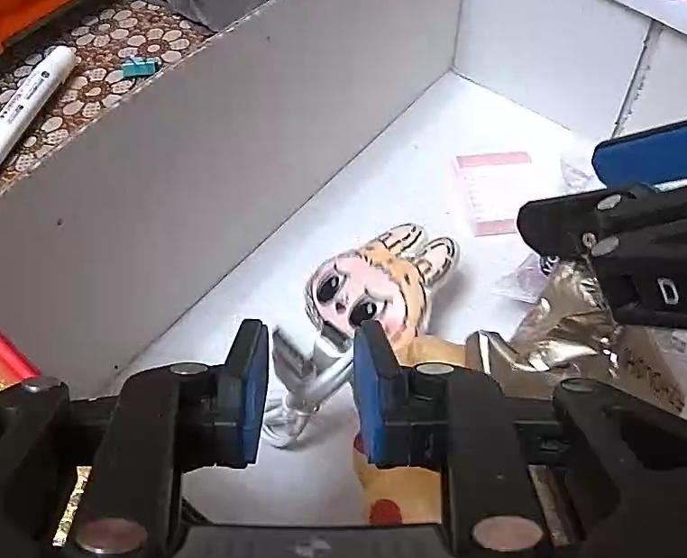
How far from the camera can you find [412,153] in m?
0.320

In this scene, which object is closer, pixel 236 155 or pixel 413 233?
pixel 236 155

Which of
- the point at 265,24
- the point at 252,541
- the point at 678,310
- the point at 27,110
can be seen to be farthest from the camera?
the point at 27,110

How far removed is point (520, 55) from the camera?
32.3 centimetres

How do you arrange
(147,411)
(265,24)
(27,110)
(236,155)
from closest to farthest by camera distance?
(147,411)
(265,24)
(236,155)
(27,110)

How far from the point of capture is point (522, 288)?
26.6 centimetres

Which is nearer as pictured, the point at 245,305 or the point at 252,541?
the point at 252,541

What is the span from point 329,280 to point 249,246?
47mm

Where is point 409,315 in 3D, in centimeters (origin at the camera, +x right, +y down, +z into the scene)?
(2.3, 1.3, 23.3)

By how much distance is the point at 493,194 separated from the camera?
30.1 cm

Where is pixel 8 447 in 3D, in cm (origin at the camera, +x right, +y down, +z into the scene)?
(-4.1, 2.3, 7.6)

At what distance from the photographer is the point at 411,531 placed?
6.6 cm

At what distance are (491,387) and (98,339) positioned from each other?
0.161 meters

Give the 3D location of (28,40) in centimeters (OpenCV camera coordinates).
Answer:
(-20.0, -14.7, 37.7)

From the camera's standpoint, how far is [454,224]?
11.58 inches

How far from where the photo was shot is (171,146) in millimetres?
204

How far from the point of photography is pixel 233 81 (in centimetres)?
21.2

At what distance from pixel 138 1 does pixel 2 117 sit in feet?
0.457

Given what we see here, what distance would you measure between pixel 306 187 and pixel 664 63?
0.566 feet

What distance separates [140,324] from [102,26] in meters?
0.240

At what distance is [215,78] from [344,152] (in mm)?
107

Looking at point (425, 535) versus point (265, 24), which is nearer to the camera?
point (425, 535)

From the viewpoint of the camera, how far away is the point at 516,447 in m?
0.083
